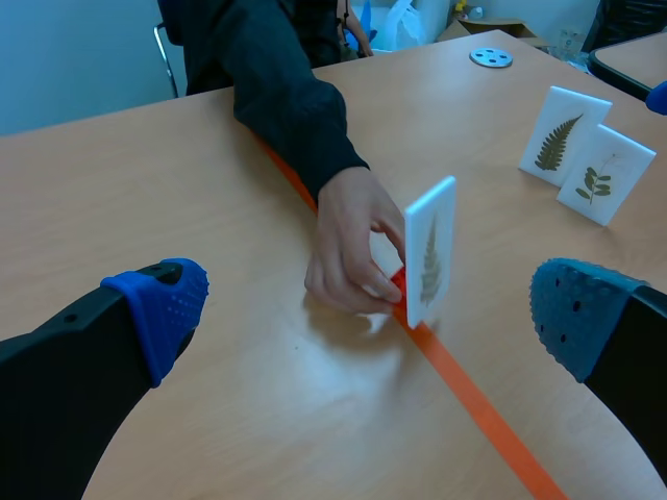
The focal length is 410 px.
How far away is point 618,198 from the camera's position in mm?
423

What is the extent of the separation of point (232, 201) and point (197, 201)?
3.9 cm

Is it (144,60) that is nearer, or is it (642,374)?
(642,374)

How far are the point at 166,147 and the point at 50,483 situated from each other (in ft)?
1.649

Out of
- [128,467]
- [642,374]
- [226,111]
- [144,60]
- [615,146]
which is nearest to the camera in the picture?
[642,374]

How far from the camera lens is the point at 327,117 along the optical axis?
0.396 m

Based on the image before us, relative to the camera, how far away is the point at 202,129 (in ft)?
1.761

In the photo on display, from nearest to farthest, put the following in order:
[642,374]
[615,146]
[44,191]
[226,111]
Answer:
[642,374] → [615,146] → [44,191] → [226,111]

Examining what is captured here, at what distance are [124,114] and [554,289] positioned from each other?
0.605 m

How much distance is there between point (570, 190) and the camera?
0.465 m

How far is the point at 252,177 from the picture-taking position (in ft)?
1.569

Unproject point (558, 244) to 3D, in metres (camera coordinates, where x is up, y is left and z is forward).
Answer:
(0.015, -0.234, 0.431)

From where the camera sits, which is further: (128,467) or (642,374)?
(128,467)

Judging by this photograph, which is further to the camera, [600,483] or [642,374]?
[600,483]

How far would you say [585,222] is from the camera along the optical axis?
456 mm

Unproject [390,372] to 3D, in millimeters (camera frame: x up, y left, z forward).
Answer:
(-92, -43, 331)

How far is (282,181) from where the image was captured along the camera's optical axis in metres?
0.475

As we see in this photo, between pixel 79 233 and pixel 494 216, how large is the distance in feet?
1.441

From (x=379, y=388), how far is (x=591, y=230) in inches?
12.07

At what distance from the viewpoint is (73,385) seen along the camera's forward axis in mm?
73

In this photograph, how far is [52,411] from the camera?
0.226ft

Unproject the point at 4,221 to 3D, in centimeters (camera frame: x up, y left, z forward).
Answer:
(3.8, 34.6, 42.1)

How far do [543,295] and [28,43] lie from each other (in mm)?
1065
